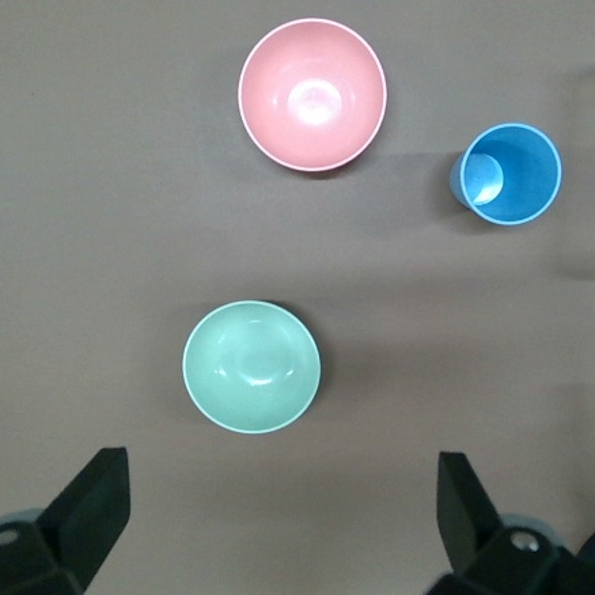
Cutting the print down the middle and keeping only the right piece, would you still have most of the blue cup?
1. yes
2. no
1. yes
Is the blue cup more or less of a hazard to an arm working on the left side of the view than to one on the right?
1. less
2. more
1. less
